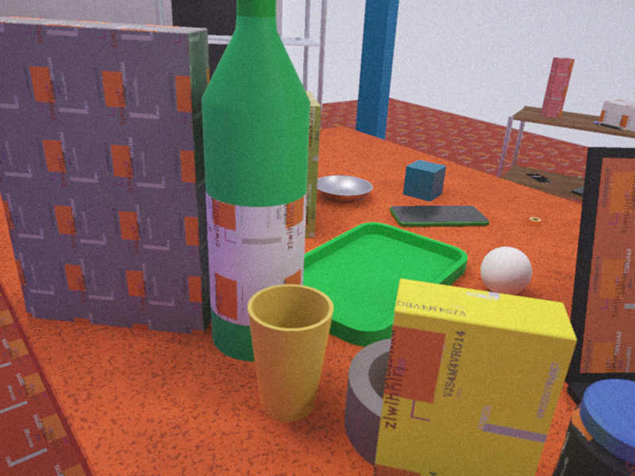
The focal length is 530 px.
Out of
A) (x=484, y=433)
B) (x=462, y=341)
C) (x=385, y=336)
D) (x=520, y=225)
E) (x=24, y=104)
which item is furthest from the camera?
(x=520, y=225)

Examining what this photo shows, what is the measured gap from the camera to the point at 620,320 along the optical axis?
0.463m

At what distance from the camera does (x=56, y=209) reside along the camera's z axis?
48.2 centimetres

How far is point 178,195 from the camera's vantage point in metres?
0.464

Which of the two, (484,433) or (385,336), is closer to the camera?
(484,433)

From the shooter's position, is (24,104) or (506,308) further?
(24,104)

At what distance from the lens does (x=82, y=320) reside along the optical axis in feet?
1.749

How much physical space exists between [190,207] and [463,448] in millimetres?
294

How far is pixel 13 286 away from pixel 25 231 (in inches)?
5.14

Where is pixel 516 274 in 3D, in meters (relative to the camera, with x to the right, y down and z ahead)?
(0.222, 0.041, 0.591)

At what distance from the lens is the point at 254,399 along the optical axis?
0.448 m

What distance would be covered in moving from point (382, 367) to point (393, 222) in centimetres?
39.2

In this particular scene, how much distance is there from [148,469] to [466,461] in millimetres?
221

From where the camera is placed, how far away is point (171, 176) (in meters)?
0.457

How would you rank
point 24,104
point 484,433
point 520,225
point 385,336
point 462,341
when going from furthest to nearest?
point 520,225 > point 385,336 > point 24,104 > point 484,433 > point 462,341

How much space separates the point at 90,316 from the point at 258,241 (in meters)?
0.212

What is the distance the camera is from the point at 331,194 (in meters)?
0.841

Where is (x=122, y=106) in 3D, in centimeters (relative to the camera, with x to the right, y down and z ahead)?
(-16.0, -10.8, 43.5)

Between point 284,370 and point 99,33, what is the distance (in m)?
0.297

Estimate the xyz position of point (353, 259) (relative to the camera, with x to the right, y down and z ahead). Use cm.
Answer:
(4.7, 2.7, 68.4)

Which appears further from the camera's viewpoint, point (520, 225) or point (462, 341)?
point (520, 225)

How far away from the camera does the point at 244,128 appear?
0.400 m

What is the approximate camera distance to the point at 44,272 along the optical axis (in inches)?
20.19
